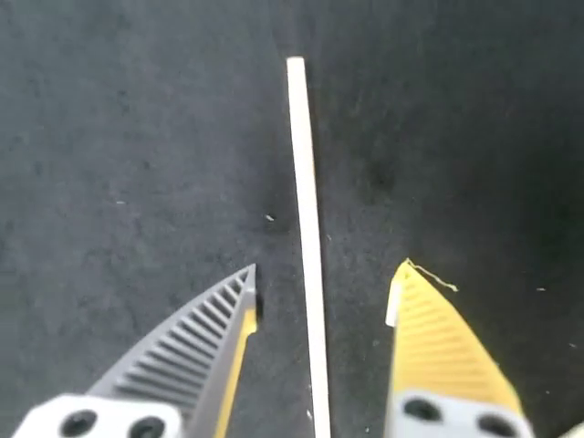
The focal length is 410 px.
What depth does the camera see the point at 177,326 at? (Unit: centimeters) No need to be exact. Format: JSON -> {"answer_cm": 10}
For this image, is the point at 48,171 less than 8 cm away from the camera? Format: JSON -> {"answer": false}
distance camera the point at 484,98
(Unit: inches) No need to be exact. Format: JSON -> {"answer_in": 5}
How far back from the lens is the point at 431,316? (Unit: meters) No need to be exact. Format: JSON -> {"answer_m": 0.10}
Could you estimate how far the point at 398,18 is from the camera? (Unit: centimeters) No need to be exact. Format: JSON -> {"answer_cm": 11}
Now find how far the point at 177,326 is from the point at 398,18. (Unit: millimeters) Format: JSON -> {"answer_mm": 97}
